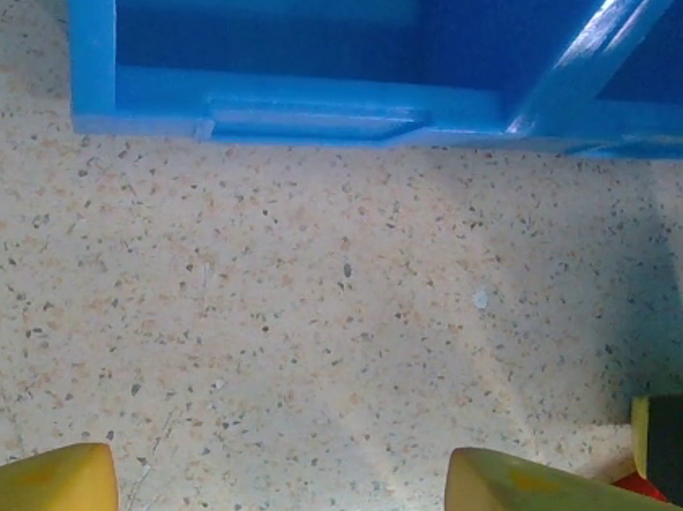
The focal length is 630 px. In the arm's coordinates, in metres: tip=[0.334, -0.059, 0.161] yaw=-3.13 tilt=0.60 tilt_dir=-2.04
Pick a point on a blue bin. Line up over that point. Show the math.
Blue bin: at (539, 5)
Spot straight below the gripper: (159, 361)
Error right in the picture ≈ 0.109 m
Error up in the picture ≈ 0.118 m
Picture right, in the arm's axes = (cos(yaw), sin(yaw)) = (cos(-3.13), sin(-3.13)) = (-1.000, -0.012)
Picture up, in the arm's axes = (-sin(yaw), cos(yaw)) = (0.012, -1.000)
Move = error right * picture right + error up * picture up = 0.109 * (-1.000, -0.012) + 0.118 * (0.012, -1.000) = (-0.108, -0.119) m
New position = tip + move = (0.334, -0.059) + (-0.108, -0.119) = (0.226, -0.178) m
Distance to move = sqrt((-0.108)^2 + (-0.119)^2) = 0.161 m
Lined up before moving (within 0.02 m)? 0.161 >= 0.02, so no
